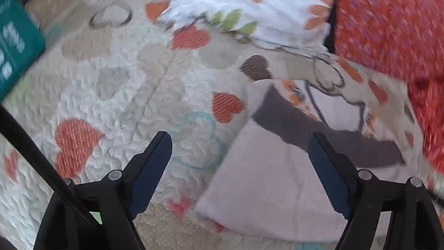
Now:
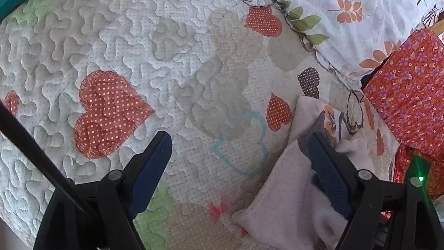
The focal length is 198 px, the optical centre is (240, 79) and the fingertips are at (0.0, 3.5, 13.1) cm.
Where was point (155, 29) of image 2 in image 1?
[98, 79]
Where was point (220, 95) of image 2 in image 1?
[160, 110]
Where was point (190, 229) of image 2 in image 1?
[156, 228]
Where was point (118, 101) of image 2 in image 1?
[80, 136]
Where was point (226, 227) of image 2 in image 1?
[195, 223]
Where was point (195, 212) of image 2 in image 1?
[156, 210]
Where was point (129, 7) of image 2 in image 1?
[76, 71]
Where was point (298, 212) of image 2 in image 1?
[281, 192]
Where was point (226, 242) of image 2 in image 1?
[201, 239]
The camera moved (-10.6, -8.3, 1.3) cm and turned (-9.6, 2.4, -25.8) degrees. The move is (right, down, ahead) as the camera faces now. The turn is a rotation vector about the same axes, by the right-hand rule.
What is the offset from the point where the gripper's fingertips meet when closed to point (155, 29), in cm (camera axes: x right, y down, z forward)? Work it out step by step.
Match in image 1: (98, 79)
Lens distortion: too large to triangulate
Depth ≈ 23.5 cm
Right of the camera ≈ -10.9 cm
Down from the camera ≈ -6.4 cm
Offset = (right, down, depth) - fingertips = (-10.9, -6.4, 23.5) - (0.0, 3.5, 13.1) = (-10.9, -9.9, 10.4) cm
Is that point where the fingertips would close? no
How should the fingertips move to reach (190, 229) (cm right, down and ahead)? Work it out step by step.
Match in image 1: (156, 228)
Lens distortion: too large to triangulate
Depth ≈ 16.8 cm
Right of the camera ≈ -5.5 cm
Down from the camera ≈ 16.6 cm
Offset = (right, down, depth) - fingertips = (-5.5, 16.6, 16.8) - (0.0, 3.5, 13.1) = (-5.5, 13.1, 3.7) cm
Is that point where the fingertips would close? no
